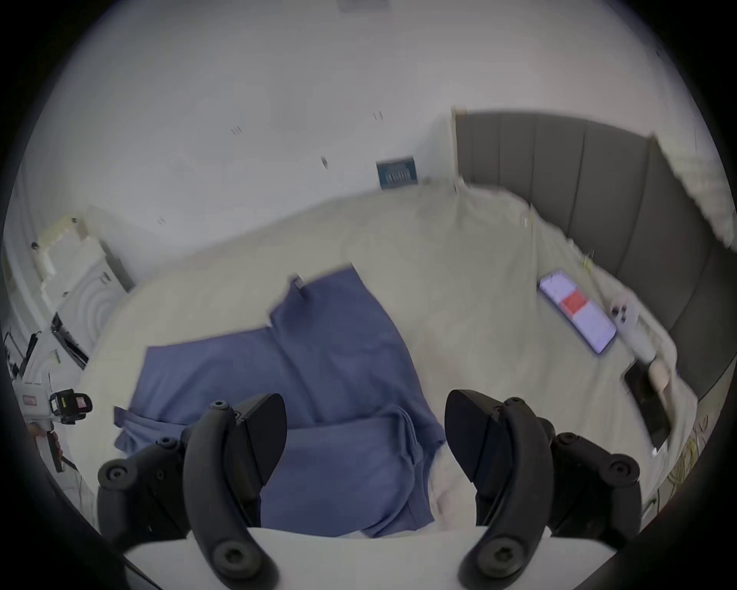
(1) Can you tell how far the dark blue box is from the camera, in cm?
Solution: 89.6 centimetres
